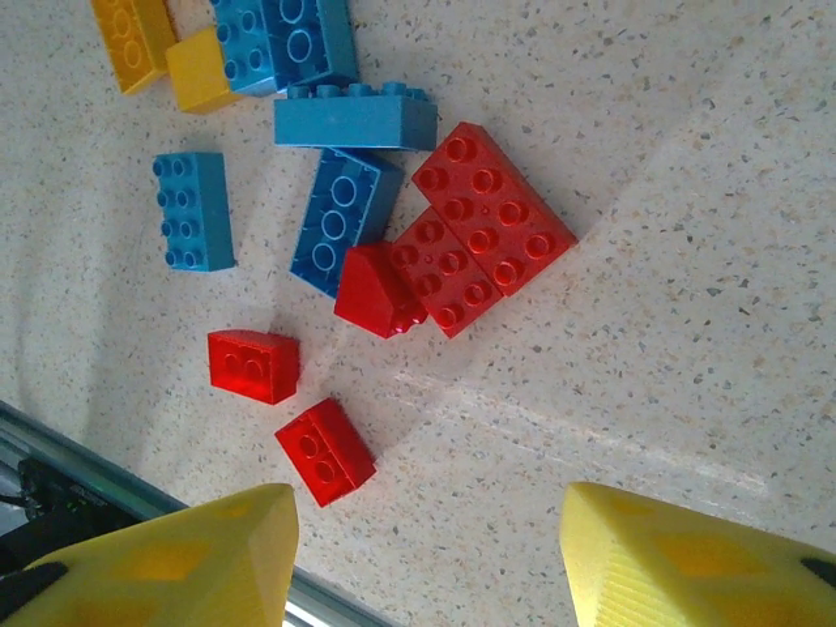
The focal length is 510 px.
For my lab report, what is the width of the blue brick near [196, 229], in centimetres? roughly 3.6 centimetres
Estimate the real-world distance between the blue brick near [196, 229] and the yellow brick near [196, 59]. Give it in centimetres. Just about 8.4 centimetres.
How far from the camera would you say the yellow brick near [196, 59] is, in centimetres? Approximately 25.2 centimetres.
